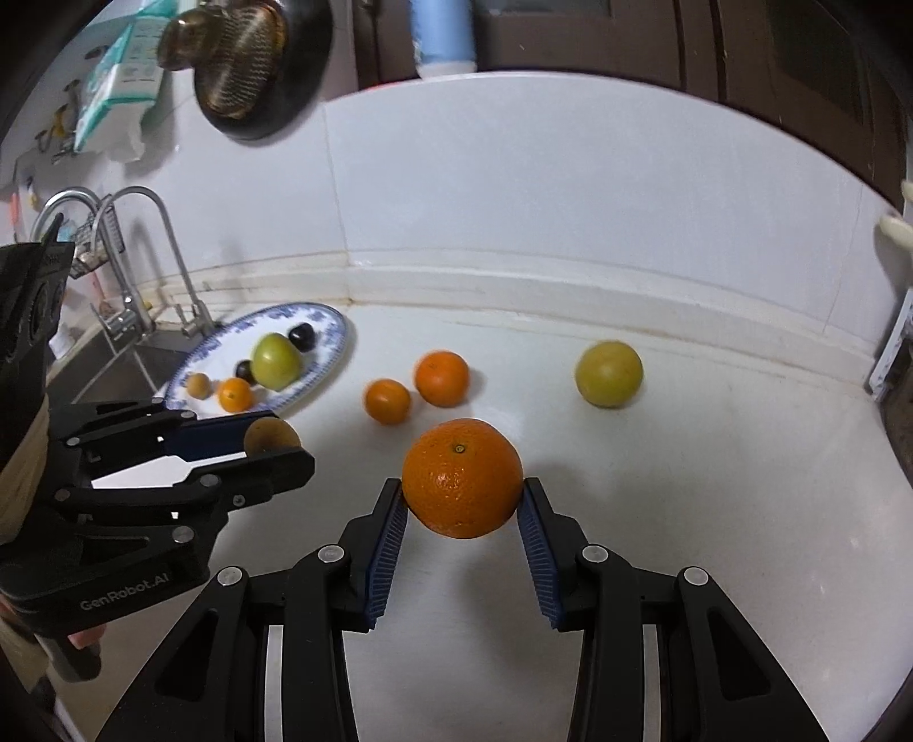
more distant: the faucet or the large orange ... the faucet
the large orange real width ... 0.039 m
